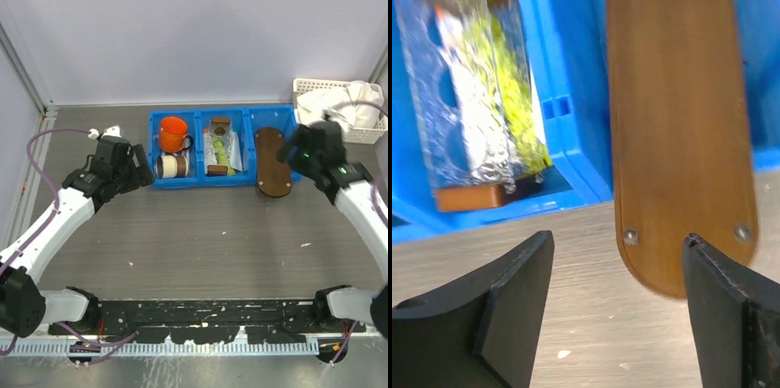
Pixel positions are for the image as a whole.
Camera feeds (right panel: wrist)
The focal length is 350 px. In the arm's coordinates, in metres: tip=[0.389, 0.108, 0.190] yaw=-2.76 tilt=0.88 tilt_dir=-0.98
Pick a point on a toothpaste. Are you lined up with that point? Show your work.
Toothpaste: at (500, 97)
Spot straight below the gripper: (651, 221)
Error right in the picture ≈ -0.136 m
Error up in the picture ≈ 0.102 m
Picture right, in the arm's axes = (cos(yaw), sin(yaw)) = (cos(-2.76), sin(-2.76)) = (-0.928, -0.372)
Picture up, in the arm's axes = (-sin(yaw), cos(yaw)) = (0.372, -0.928)
Move = error right × picture right + error up × picture up = -0.136 × (-0.928, -0.372) + 0.102 × (0.372, -0.928) = (0.164, -0.044) m
Goal = tip + move = (0.389, 0.108) + (0.164, -0.044) = (0.553, 0.064) m
Length of the move = √(0.164² + (-0.044)²) = 0.170 m
Lined up (within 0.02 m)? 0.170 ≥ 0.02, so no
